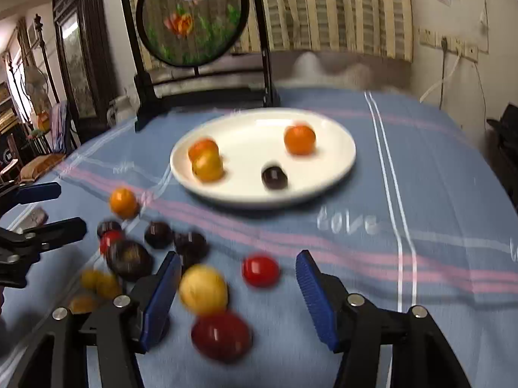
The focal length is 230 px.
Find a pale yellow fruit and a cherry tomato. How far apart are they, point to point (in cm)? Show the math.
Pale yellow fruit: at (203, 289), depth ≈ 15.1 cm
Cherry tomato: at (260, 270), depth ≈ 17.1 cm
Difference across the image ≈ 4.2 cm
Depth difference = 17.1 − 15.1 = 2.0 cm
Distance = √(difference across the image² + depth difference²) = √(4.2² + 2.0²) = 4.7 cm
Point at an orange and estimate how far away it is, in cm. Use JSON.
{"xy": [299, 138], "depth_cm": 30.5}
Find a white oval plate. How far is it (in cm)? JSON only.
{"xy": [249, 138], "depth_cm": 38.1}
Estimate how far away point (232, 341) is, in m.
0.122
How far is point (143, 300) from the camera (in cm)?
7.6
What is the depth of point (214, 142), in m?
0.317
